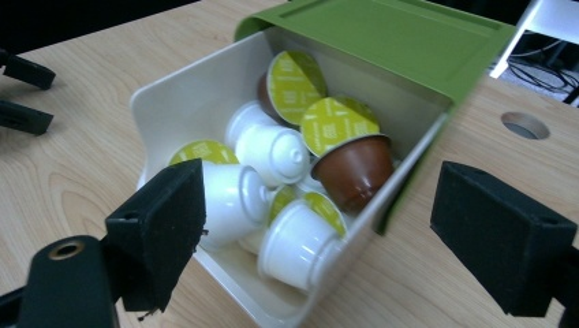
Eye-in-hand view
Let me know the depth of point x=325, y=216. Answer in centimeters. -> ~18.5 centimeters
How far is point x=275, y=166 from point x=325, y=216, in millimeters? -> ~45 millimeters
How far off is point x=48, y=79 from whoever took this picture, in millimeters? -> ~340 millimeters
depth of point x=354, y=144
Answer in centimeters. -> ~16.4 centimeters
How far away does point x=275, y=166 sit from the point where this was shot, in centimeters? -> ~19.0 centimeters
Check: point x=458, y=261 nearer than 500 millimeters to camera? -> yes
